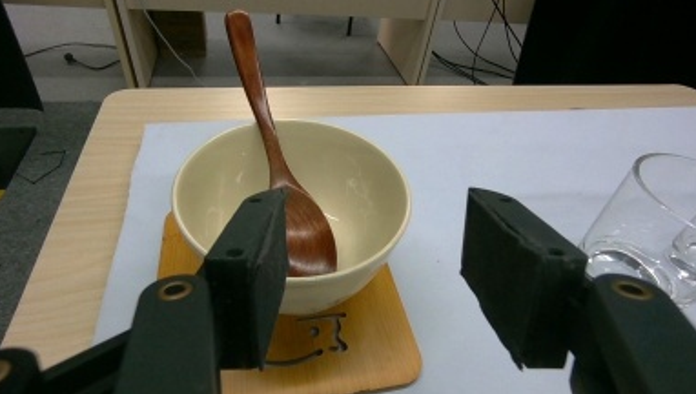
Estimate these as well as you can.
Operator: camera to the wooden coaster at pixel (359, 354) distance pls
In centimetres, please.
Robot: 21.2
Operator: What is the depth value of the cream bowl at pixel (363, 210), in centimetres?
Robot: 24.8
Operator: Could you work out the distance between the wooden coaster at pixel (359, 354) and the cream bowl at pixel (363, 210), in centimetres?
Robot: 8.4
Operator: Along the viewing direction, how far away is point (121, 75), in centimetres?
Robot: 164.1
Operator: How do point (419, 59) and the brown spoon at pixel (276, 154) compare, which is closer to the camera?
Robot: brown spoon at pixel (276, 154)
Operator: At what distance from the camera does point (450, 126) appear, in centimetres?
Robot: 39.6
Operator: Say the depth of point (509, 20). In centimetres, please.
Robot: 169.6
